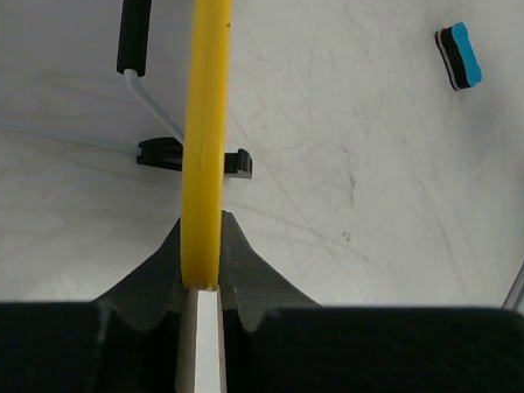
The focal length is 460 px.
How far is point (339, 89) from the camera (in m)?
0.39
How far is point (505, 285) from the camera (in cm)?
52.0
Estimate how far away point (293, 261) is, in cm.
33.0
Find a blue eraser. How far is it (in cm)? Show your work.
Position in the image: (452, 40)
Opposite edges: (449, 28), (469, 87)
Size in pixels = √((469 − 449)² + (87 − 28)²) = 62 px
Physical size ≈ 6.8 cm
Depth = focal length × physical size ÷ size in pixels = 460 × 6.8 ÷ 62 = 50.5 cm
